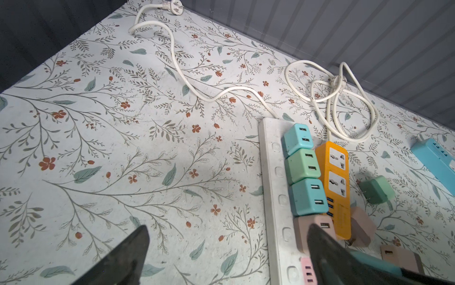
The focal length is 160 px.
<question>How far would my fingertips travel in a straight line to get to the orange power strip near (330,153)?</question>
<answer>It's 288 mm.</answer>
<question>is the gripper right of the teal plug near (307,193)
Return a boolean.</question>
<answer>False</answer>
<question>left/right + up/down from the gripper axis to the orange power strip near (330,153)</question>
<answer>The gripper should go 197 mm to the right and 68 mm down.</answer>
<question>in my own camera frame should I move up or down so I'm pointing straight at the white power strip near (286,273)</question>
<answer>Shift down.</answer>
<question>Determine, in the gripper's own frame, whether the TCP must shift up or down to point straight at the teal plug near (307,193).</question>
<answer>In the end effector's frame, the vertical direction toward the teal plug near (307,193) is down.</answer>
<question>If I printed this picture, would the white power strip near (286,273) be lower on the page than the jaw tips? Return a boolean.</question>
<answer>True.</answer>
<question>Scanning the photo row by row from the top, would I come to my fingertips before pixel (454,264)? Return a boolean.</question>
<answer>True.</answer>
